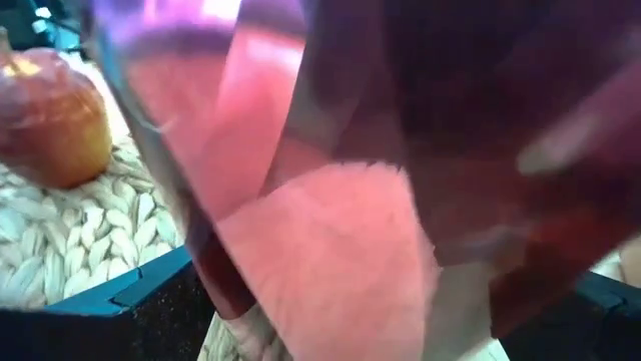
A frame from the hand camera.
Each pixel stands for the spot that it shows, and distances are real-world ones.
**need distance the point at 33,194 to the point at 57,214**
The estimated distance from the point at 57,214 to the point at 33,194 is 1.4 inches.

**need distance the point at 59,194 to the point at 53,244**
The estimated distance from the point at 53,244 to the point at 59,194 is 2.0 inches.

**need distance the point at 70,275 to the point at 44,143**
The estimated distance from the point at 44,143 to the point at 70,275 is 3.2 inches.

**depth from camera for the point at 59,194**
The camera's distance to the point at 59,194 comes out to 8.9 inches.

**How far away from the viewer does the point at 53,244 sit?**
Along the camera's viewing axis, the point at 53,244 is 7.6 inches out.

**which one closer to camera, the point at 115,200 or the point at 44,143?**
Comparing the point at 115,200 with the point at 44,143, the nearer to the camera is the point at 44,143.

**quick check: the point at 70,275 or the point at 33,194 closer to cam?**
Of the point at 70,275 and the point at 33,194, the lower depth value goes to the point at 70,275.

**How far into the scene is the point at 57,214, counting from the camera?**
The camera's distance to the point at 57,214 comes out to 8.3 inches.

